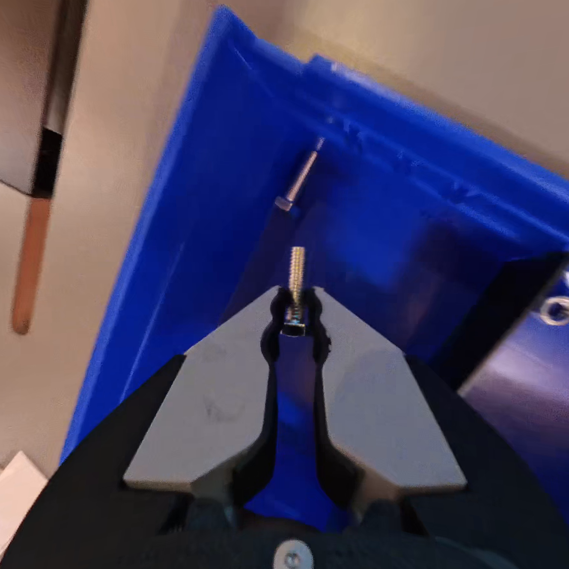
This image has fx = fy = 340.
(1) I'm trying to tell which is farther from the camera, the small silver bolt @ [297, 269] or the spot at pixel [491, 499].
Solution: the small silver bolt @ [297, 269]
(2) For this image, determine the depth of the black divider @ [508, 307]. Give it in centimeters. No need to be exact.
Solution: about 15cm
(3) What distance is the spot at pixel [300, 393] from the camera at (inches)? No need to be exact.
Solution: about 9in
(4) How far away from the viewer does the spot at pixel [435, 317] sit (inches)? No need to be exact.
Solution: about 8in
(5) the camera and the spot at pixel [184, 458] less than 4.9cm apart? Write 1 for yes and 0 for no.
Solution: 0
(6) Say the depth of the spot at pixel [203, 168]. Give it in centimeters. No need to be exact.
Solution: about 15cm
